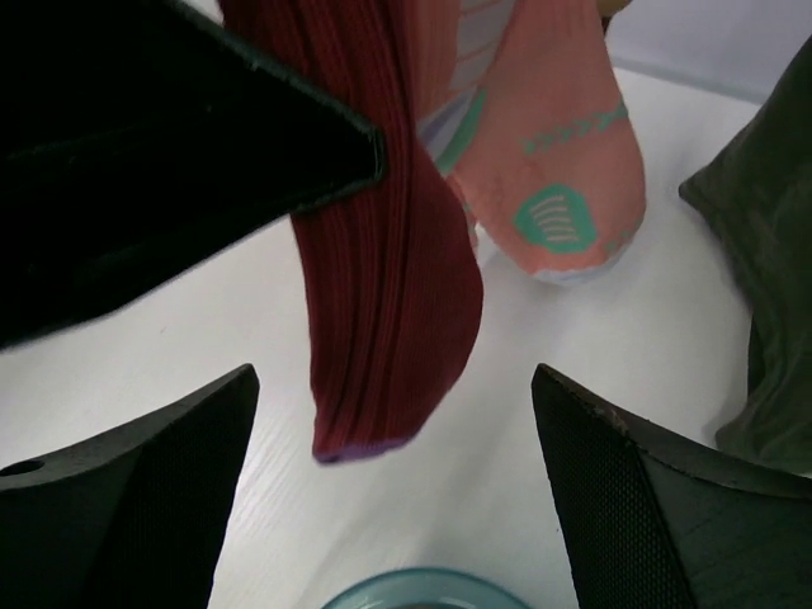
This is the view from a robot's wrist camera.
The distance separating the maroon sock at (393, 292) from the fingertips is 3 cm.
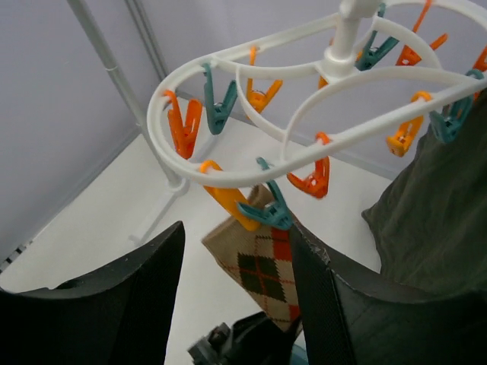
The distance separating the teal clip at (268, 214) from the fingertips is 7 cm.
